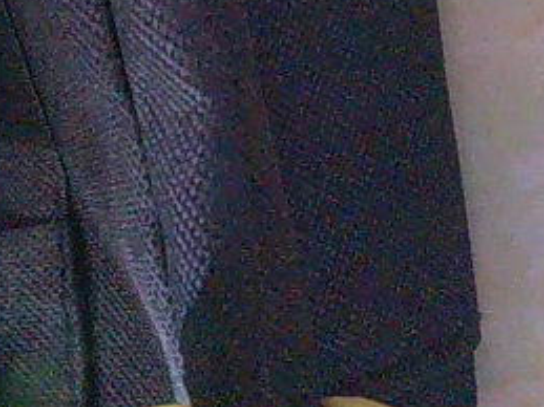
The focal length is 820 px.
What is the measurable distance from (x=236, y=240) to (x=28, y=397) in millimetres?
70

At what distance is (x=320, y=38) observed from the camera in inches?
4.33

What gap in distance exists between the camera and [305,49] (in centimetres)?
10.9

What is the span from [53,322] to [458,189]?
67mm

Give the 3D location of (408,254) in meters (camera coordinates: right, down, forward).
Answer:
(0.019, 0.007, 0.117)

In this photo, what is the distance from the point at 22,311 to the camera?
133 mm

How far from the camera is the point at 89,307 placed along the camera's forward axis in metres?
0.131

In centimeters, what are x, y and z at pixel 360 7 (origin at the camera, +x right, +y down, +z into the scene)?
(1.2, -2.8, 11.4)

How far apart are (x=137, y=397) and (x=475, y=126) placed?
0.069 meters

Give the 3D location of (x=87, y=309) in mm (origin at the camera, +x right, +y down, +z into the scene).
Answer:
(-29, 17, 131)

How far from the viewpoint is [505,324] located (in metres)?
0.132

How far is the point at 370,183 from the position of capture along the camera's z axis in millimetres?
113

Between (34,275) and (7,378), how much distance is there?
1.8 cm

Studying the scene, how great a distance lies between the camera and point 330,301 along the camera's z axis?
10.9cm

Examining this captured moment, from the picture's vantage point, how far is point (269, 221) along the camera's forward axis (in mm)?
83

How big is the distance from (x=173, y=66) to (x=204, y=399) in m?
0.033

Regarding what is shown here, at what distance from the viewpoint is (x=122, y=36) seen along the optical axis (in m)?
0.086

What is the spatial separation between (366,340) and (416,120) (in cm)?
3.2
